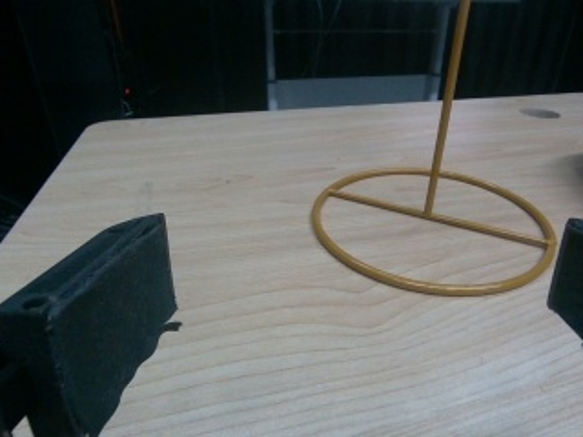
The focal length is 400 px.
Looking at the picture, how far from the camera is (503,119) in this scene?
470 mm

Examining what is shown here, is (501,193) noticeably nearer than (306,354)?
No

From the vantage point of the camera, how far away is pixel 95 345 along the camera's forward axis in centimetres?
6.6

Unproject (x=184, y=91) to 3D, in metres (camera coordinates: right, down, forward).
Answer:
(-0.448, -0.538, 1.712)

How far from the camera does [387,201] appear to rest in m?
0.292

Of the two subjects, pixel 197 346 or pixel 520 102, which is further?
pixel 520 102

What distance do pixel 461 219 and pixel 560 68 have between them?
4.893 feet

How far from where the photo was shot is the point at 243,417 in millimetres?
147

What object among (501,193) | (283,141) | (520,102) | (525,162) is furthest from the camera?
(520,102)

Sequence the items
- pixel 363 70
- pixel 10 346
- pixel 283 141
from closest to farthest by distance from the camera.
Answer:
1. pixel 10 346
2. pixel 283 141
3. pixel 363 70

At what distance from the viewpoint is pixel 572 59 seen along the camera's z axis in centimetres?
131.8

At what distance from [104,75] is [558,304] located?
136.8 cm

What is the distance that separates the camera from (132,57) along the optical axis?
176.5 cm

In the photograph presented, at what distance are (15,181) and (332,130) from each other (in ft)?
3.838

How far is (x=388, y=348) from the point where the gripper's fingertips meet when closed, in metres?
0.082

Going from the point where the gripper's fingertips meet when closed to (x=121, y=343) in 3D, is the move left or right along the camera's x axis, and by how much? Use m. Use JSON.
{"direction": "left", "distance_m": 0.050}

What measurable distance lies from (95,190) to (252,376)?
0.739ft

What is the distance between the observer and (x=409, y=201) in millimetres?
291

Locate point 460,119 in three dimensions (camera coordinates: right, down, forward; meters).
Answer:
(0.209, -0.123, 0.472)

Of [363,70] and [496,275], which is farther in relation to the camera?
[363,70]

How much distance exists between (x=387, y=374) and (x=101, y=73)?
1.312 metres

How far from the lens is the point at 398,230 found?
257 mm

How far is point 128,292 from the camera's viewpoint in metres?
0.075

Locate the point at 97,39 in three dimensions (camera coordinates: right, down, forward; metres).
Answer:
(-0.550, -0.512, 1.163)

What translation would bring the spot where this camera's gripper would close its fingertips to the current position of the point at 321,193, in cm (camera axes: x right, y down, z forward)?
(0.4, -2.5, 18.5)

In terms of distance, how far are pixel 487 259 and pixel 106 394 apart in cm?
21.5

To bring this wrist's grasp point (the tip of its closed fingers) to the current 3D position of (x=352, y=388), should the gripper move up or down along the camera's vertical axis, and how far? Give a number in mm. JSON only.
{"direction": "down", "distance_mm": 61}
